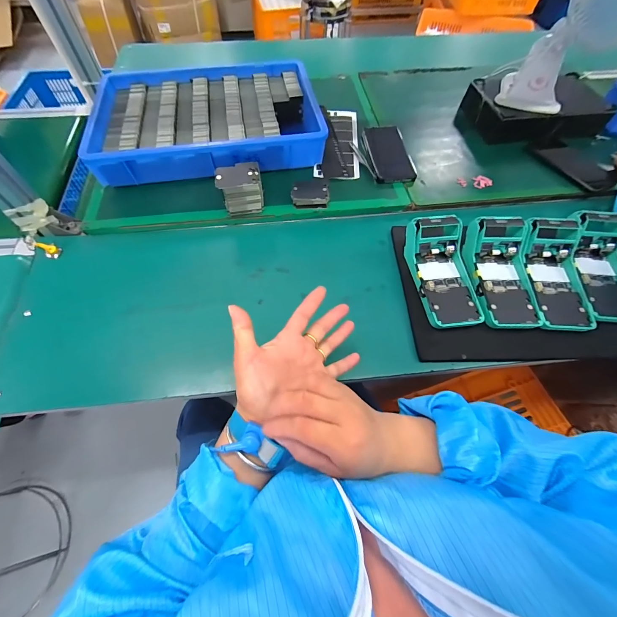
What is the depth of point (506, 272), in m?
0.434
